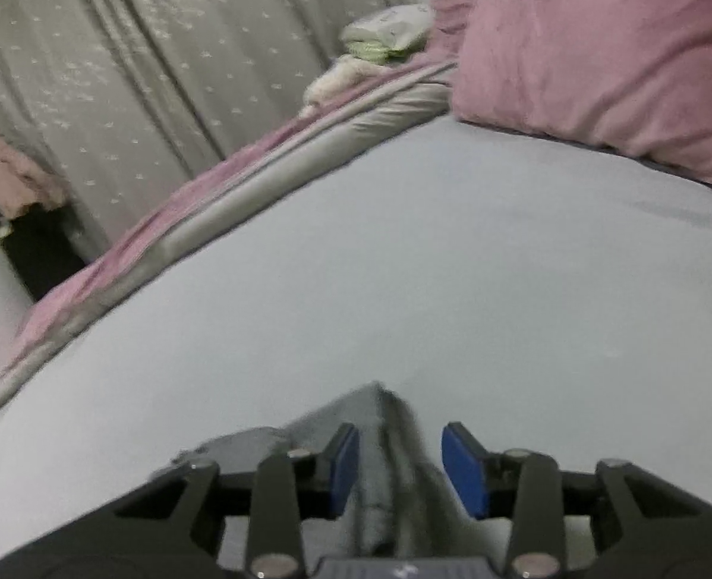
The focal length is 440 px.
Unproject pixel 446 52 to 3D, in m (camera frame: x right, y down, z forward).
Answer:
(0.204, -0.585, 0.954)

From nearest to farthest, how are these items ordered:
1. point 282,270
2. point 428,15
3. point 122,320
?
point 282,270 < point 122,320 < point 428,15

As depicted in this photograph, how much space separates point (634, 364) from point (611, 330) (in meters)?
0.03

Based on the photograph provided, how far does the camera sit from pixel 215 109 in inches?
81.35

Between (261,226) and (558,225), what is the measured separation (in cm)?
56.0

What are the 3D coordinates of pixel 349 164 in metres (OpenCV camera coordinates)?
(-0.016, -0.235, 0.814)

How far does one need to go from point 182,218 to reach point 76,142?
1.75 metres

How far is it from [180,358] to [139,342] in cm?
19.3

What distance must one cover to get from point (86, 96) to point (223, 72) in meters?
0.79

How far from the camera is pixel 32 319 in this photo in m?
1.28

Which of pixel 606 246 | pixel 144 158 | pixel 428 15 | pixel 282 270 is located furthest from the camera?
pixel 144 158

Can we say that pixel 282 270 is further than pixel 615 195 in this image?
Yes

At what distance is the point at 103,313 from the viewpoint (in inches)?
38.40

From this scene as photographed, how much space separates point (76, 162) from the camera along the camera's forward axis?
6.734ft

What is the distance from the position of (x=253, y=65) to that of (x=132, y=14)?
0.77 metres

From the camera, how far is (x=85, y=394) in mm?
601

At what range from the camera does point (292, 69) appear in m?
2.03

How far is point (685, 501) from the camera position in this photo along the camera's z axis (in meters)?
0.06

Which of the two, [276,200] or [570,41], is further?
[276,200]

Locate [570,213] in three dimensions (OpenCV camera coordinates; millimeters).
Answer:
(169, -65, 322)

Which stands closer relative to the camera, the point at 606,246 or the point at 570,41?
the point at 606,246

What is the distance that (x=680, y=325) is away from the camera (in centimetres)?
18.8

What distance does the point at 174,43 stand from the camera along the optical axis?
6.186ft
